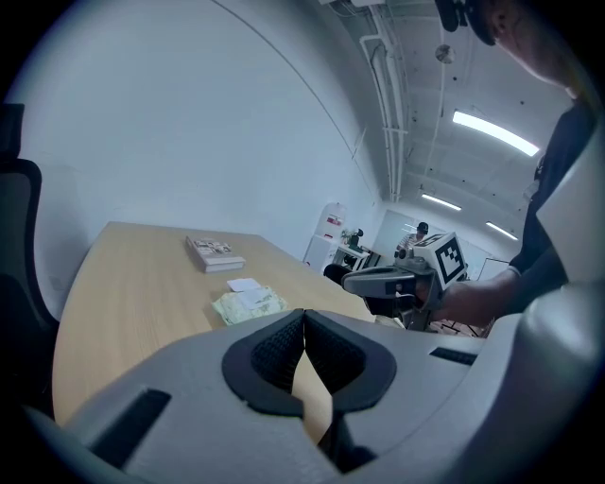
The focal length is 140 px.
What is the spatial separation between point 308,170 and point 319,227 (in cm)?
76.3

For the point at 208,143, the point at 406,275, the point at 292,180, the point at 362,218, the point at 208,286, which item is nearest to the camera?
the point at 406,275

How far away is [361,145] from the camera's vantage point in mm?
2040

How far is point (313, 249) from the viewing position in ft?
6.159

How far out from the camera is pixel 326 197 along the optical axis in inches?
71.38

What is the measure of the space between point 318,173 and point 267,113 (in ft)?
2.721

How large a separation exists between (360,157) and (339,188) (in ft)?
2.719

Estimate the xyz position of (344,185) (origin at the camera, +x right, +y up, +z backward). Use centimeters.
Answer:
(64.1, 83.2, -207.9)

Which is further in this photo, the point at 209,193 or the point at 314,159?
the point at 314,159

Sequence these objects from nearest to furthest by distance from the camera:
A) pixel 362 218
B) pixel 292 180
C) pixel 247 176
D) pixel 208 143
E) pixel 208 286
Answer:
pixel 208 286
pixel 208 143
pixel 247 176
pixel 292 180
pixel 362 218

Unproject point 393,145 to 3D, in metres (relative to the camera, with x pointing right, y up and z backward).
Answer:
(1.612, 1.684, -2.013)

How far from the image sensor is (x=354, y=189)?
7.921 feet

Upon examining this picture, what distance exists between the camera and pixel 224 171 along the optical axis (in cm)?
77.7

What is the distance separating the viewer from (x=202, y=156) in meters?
0.640

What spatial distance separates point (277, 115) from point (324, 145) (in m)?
0.690

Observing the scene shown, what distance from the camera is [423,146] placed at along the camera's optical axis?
259.5 cm

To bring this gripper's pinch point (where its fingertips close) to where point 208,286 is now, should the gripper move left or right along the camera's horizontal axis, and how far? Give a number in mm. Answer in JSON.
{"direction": "left", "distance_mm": 301}

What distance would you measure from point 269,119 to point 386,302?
1.222 m

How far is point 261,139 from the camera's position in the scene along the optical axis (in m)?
0.868

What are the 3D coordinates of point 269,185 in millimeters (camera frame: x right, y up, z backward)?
(-266, 434, -1092)

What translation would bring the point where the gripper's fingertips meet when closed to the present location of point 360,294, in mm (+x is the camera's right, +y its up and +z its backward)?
(77, -28, -84)

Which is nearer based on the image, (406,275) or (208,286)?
(406,275)

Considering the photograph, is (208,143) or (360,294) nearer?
(360,294)

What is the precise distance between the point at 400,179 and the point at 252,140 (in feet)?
11.776

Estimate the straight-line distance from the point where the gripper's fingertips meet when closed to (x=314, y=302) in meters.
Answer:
0.469

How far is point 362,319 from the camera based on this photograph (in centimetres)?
51.6

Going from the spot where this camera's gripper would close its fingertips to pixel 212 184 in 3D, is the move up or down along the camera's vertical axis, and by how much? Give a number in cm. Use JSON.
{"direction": "up", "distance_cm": 38.6}
